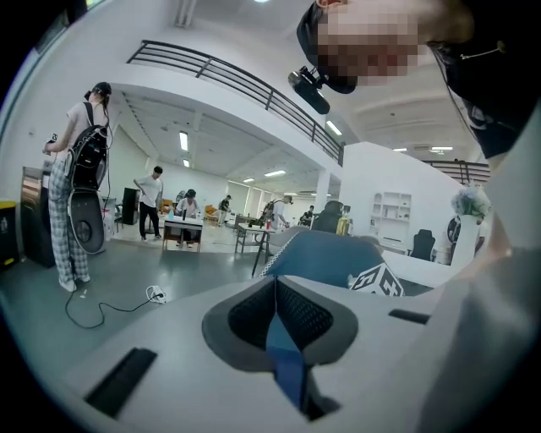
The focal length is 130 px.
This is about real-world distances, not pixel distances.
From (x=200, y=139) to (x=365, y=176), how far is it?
489.0 centimetres

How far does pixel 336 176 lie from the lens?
365.8 centimetres

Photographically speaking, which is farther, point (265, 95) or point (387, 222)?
point (387, 222)

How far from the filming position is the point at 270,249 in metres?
1.34

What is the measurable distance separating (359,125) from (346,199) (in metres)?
3.94

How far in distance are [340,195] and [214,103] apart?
155.06 inches

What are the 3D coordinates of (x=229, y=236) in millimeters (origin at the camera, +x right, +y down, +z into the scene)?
(-1479, 786, 4175)

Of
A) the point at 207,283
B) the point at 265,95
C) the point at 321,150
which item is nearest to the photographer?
the point at 207,283

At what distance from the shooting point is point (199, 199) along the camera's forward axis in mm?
5470

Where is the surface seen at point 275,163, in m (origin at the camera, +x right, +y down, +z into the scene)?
(0.080, -1.743, 4.271)

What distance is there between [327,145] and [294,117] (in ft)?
4.83

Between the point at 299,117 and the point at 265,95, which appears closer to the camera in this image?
the point at 265,95

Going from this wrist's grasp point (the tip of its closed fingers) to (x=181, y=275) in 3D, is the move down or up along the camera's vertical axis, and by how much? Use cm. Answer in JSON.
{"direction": "down", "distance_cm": 61.8}

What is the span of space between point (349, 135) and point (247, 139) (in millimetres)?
4677

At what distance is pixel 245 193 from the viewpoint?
6065 mm

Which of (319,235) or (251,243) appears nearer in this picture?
(319,235)

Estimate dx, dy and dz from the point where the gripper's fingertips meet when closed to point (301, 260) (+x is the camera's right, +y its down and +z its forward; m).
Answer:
(0.068, 0.071, 0.213)

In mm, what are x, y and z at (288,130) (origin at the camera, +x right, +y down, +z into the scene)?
(337, -1766, 2421)

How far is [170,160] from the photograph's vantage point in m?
4.52

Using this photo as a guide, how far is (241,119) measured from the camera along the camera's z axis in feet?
6.20

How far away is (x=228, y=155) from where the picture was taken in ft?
13.35

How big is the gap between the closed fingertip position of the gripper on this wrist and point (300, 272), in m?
0.23

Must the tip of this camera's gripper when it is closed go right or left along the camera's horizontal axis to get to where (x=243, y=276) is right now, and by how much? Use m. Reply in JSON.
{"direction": "left", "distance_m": 0.374}

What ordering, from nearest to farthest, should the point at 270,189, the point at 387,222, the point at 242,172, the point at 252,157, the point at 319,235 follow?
the point at 319,235 < the point at 387,222 < the point at 252,157 < the point at 242,172 < the point at 270,189

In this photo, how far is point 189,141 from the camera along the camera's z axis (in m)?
3.20

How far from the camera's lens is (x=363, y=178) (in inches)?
125.26

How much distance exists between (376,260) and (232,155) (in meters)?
4.66
